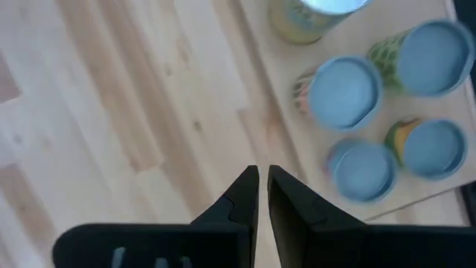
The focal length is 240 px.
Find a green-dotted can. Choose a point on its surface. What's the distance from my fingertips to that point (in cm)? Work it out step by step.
Where the fingertips would meet: pixel (263, 177), depth ≈ 10.9 cm
Green-dotted can: pixel (422, 58), depth ≈ 20.7 cm
Ahead = object depth − fingertip depth = 20.7 − 10.9 = 9.8 cm
Right of the fingertips ≈ 14.6 cm
Down from the fingertips ≈ -8.5 cm
Distance = √(ahead² + right² + down²) = √(9.8² + 14.6² + (-8.5)²) = 19.5 cm
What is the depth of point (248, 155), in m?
0.321
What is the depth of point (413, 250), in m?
0.035
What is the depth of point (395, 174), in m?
0.246
